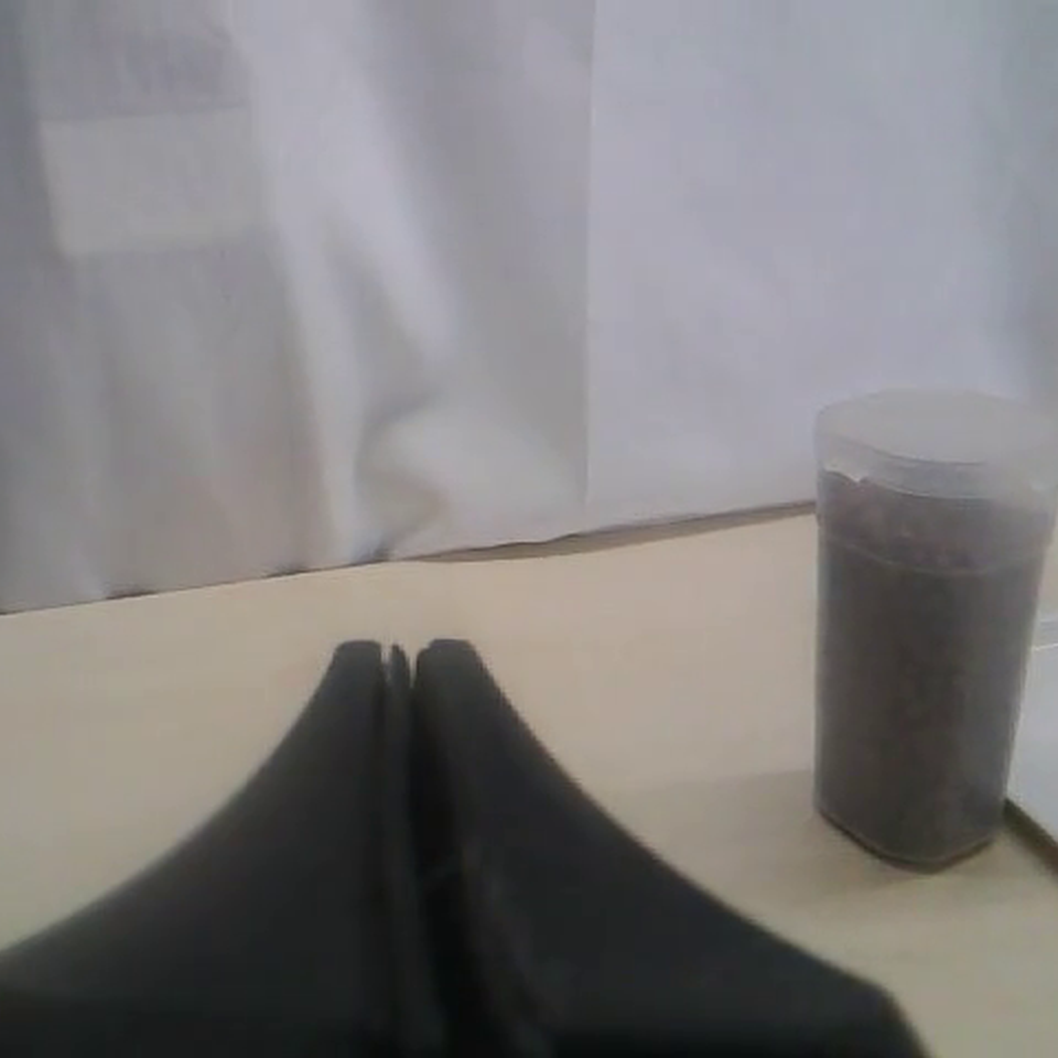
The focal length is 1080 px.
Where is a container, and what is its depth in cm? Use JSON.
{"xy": [940, 483], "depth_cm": 38.4}
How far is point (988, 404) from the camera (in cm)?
43.0
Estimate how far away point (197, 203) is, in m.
0.638
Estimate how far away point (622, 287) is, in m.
0.685
